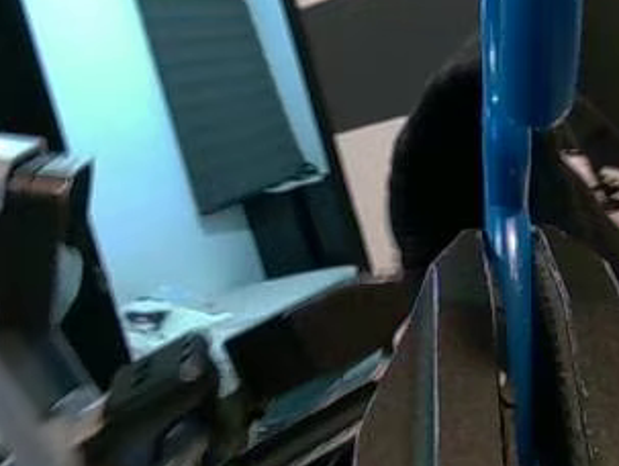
point (562, 438) z-depth: 72 mm.
Euclidean point (597, 389)–point (544, 82): 30 mm.
point (597, 389) camera range: 72 mm.
point (307, 13) depth: 1044 mm.
range to point (613, 307): 80 mm.
